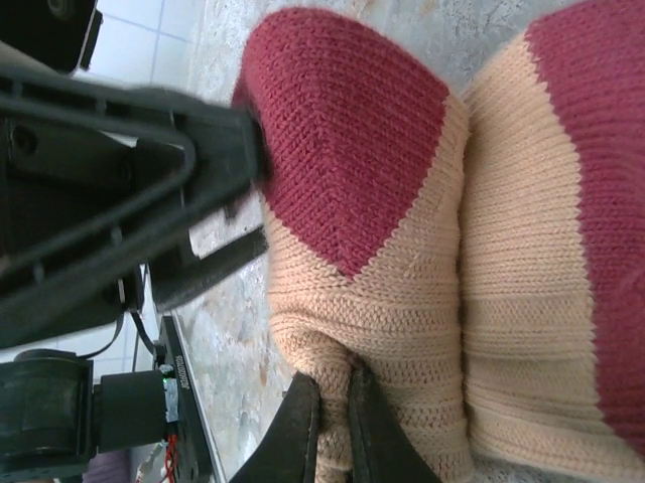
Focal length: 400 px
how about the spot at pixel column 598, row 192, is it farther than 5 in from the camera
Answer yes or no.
No.

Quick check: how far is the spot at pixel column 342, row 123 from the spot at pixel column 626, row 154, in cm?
Around 5 cm.

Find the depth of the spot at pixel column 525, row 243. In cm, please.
Around 8 cm.

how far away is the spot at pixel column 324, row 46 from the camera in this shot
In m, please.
Around 0.07 m.

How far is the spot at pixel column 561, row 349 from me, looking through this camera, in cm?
Around 7 cm.

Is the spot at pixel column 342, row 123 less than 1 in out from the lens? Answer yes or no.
No.

